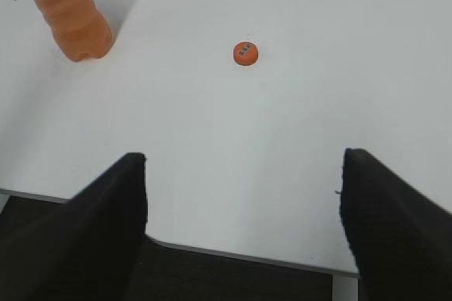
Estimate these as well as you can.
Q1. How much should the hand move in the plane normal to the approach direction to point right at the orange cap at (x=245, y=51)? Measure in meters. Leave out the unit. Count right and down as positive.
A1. [0.005, 0.060]

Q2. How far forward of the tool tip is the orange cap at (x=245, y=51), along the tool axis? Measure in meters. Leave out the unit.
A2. 0.331

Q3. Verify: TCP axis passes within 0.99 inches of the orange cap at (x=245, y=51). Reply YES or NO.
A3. NO.

